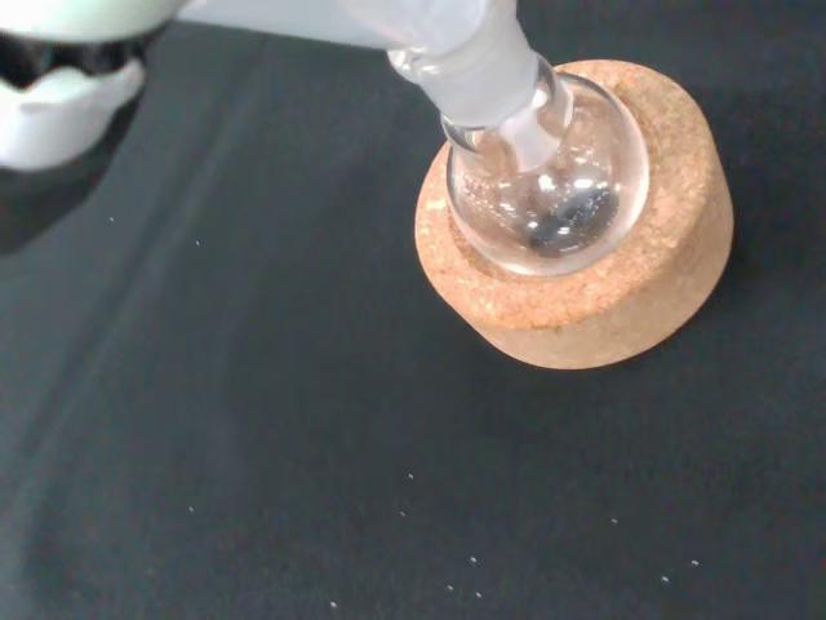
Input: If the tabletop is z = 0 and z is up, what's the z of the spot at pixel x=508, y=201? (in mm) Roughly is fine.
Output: 45mm
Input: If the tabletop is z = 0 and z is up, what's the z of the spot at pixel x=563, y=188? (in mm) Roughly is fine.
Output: 43mm
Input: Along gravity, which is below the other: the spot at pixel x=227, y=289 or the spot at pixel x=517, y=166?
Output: the spot at pixel x=227, y=289
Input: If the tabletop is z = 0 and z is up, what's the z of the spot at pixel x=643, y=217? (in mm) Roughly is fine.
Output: 33mm
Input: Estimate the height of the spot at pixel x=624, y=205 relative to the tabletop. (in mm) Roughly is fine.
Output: 35mm
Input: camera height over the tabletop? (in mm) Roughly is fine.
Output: 192mm
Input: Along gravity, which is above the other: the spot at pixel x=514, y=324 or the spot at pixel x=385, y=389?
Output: the spot at pixel x=514, y=324
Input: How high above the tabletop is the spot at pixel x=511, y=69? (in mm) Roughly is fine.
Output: 74mm
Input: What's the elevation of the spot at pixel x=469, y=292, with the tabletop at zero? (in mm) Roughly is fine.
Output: 33mm
